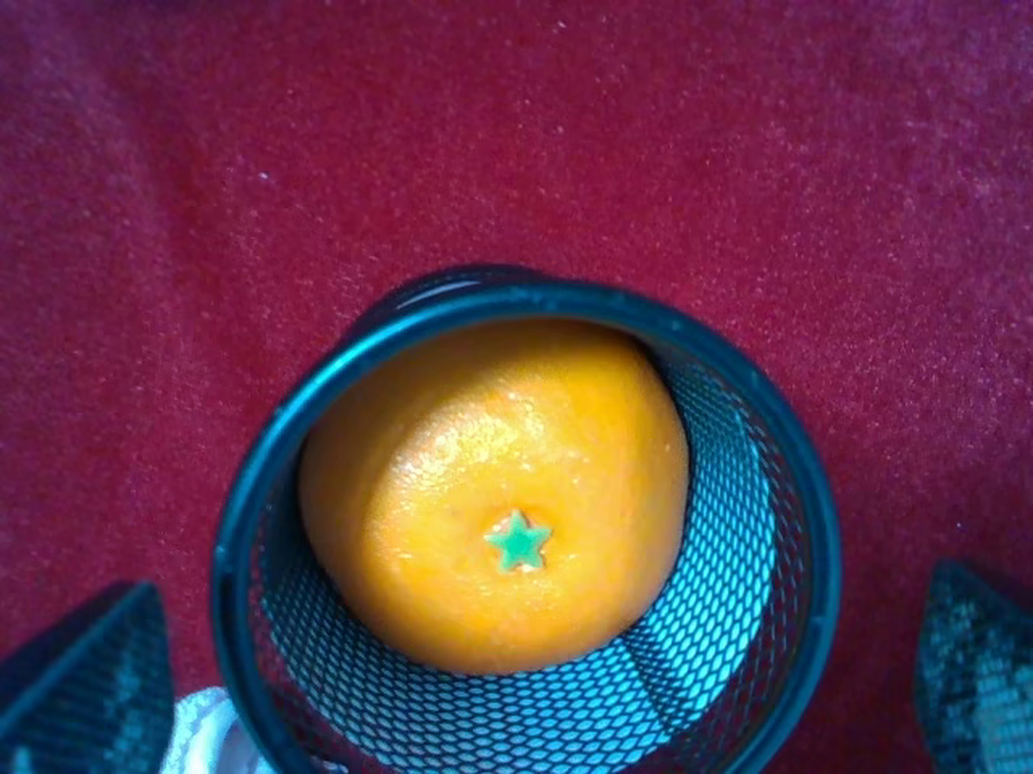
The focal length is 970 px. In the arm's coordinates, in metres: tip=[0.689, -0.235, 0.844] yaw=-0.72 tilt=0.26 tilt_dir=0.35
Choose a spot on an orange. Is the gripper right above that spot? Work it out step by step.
Orange: pixel (493, 484)
Going straight down, the gripper lands at: (506, 529)
Error right in the picture: about -0.003 m
Error up in the picture: about 0.008 m
Picture right, in the arm's axes = (cos(yaw), sin(yaw)) = (cos(-0.72), sin(-0.72)) = (0.752, -0.659)
Picture up, in the arm's axes = (-sin(yaw), cos(yaw)) = (0.659, 0.752)
Move = error right * picture right + error up * picture up = -0.003 * (0.752, -0.659) + 0.008 * (0.659, 0.752) = (0.003, 0.008) m
Target = tip + move = (0.689, -0.235) + (0.003, 0.008) = (0.692, -0.227) m
Length of the move = sqrt(0.003^2 + 0.008^2) = 0.009 m
Lined up (within 0.02 m)? 0.009 < 0.02, so yes
